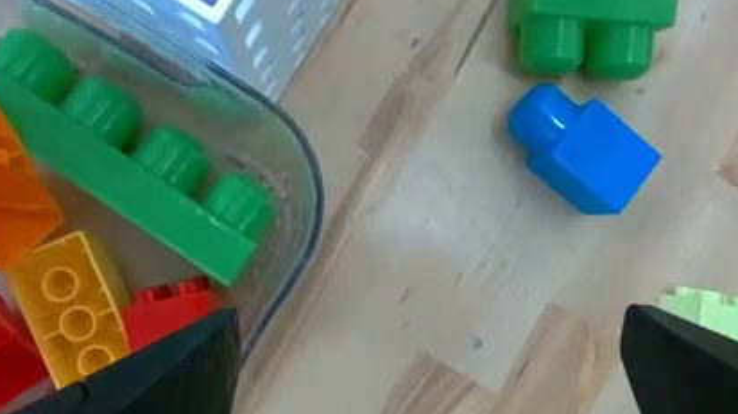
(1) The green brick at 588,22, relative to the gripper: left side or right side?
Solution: right
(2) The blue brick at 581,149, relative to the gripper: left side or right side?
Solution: right
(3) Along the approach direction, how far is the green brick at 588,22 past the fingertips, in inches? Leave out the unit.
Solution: 6.2
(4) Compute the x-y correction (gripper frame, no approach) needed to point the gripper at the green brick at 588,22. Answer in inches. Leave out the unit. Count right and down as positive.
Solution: 2.9, -2.1
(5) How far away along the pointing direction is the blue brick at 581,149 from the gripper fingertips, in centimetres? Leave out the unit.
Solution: 13.5
